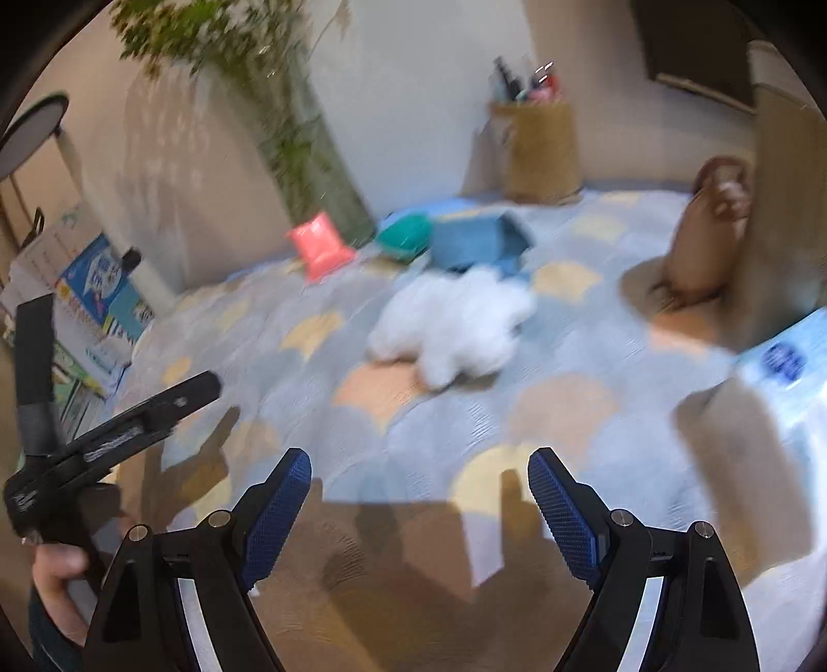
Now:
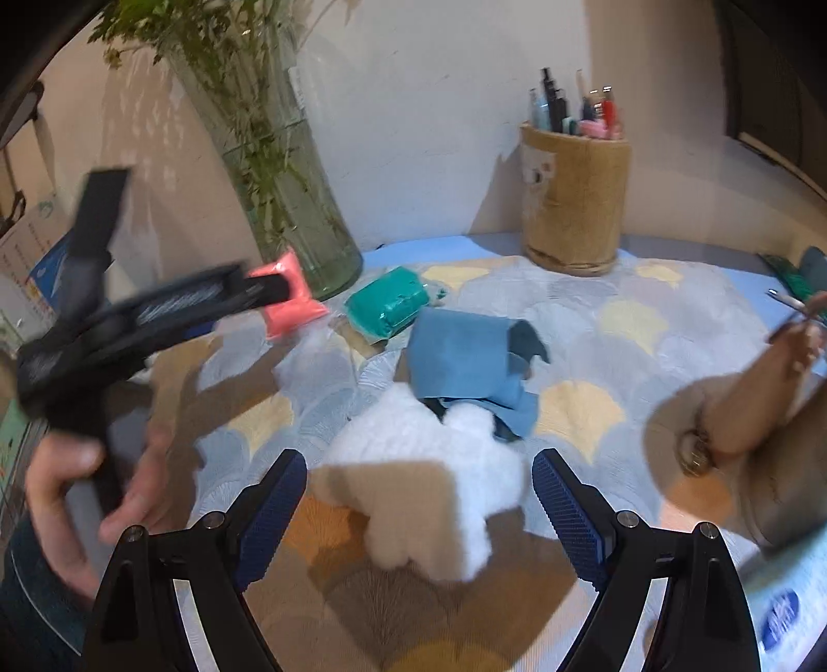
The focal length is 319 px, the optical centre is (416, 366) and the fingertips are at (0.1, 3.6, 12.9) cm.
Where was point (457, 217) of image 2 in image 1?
[449, 183]
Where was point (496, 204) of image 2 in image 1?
[478, 169]
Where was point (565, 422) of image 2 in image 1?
[554, 285]
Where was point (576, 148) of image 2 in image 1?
[529, 110]
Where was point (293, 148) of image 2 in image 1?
[314, 138]
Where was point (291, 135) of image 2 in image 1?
[312, 129]
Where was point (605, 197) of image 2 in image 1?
[558, 142]
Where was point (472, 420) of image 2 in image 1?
[484, 271]
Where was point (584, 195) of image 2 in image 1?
[542, 143]
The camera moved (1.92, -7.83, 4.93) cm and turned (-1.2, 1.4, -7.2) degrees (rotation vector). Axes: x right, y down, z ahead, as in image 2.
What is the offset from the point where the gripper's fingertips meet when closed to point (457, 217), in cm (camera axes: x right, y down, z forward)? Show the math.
In image 1: (449, 183)
Lens distortion: too large to triangulate
Depth by eye: about 30.2 cm
Right of the camera: about 4.2 cm
Down from the camera: about -15.4 cm
Offset = (right, down, depth) - fingertips = (4.2, -15.4, 30.2) - (0.1, 3.6, 12.9) = (4.1, -19.0, 17.3) cm
Between the fingers? no
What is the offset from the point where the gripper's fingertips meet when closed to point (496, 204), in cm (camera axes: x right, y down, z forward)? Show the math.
In image 1: (478, 169)
Lens distortion: too large to triangulate
Depth by eye: about 28.6 cm
Right of the camera: about 8.1 cm
Down from the camera: about -16.4 cm
Offset = (right, down, depth) - fingertips = (8.1, -16.4, 28.6) - (0.1, 3.6, 12.9) = (8.0, -20.0, 15.7) cm
Between the fingers? no
